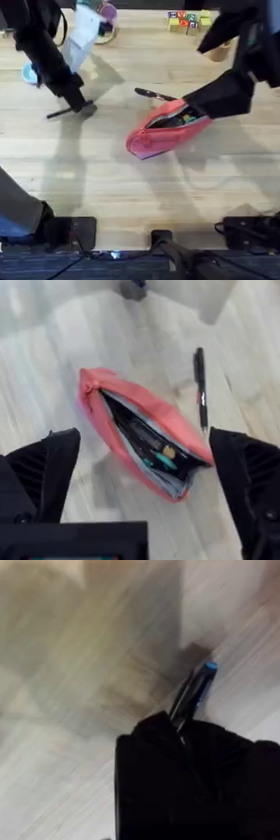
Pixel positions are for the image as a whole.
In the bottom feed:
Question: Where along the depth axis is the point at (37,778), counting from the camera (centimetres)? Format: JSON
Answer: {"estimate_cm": 24.9}

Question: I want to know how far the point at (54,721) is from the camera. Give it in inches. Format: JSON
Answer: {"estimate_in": 8.7}

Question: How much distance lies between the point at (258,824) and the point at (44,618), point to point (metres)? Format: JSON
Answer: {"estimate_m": 0.155}

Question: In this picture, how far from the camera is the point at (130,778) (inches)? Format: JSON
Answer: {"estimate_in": 5.4}

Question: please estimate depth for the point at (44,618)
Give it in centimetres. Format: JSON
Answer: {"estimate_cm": 17.3}

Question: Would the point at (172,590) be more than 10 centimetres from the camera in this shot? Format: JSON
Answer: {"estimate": true}

